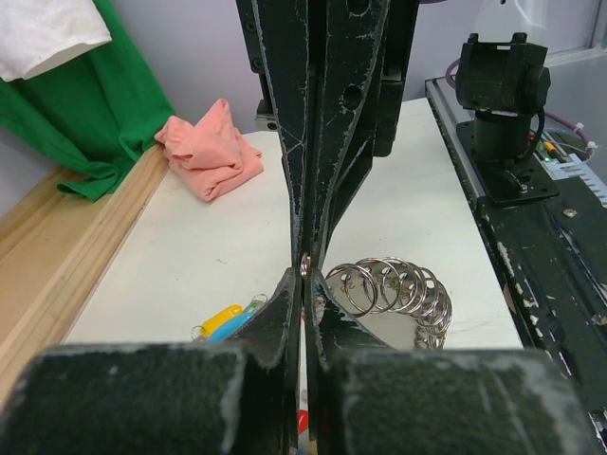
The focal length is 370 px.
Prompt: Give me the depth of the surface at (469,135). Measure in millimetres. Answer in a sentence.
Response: The camera is 526 millimeters from the surface at (469,135).

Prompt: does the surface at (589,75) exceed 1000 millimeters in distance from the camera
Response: Nope

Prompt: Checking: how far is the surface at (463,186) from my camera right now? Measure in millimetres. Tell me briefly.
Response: Approximately 465 millimeters.

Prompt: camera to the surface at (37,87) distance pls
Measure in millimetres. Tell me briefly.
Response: Maybe 590 millimeters.

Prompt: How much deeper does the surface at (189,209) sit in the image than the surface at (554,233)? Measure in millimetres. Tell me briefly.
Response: 216 millimeters behind.

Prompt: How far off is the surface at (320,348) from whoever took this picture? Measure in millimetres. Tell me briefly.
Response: Estimated at 73 millimeters.

